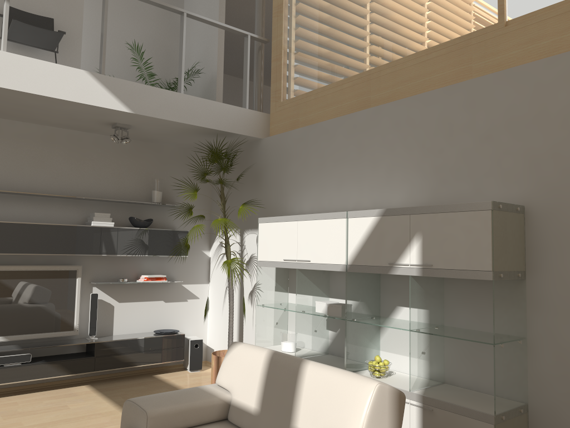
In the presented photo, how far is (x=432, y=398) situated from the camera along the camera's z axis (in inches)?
126

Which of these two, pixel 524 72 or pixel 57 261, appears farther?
pixel 57 261

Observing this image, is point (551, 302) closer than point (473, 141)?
Yes

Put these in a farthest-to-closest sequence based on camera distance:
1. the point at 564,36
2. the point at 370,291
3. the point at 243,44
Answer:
the point at 243,44 → the point at 370,291 → the point at 564,36

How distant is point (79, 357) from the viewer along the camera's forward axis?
5.05m

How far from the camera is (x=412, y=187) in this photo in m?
3.93

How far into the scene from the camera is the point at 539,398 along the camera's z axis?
307cm

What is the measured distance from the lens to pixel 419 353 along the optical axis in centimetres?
342

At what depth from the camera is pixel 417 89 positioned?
4070 millimetres

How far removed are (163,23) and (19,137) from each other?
3170 millimetres

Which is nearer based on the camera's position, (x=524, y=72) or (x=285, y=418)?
(x=285, y=418)

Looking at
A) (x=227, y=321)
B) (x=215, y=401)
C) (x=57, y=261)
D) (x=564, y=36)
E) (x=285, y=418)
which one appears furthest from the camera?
(x=227, y=321)

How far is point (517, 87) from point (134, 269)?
171 inches

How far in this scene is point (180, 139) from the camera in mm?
5690

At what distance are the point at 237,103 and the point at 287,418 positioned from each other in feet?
31.4

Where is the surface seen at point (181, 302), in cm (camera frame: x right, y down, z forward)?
(-127, 108, 606)

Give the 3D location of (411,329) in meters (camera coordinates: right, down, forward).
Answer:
(0.86, 0.79, 3.38)

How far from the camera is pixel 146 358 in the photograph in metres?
5.45

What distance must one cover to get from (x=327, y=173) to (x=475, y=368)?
7.07ft

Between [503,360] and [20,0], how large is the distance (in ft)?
18.1

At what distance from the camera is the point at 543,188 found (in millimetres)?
3128

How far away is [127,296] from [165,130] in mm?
1940

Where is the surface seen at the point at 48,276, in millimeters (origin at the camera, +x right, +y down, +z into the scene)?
(-2422, 636, 5059)
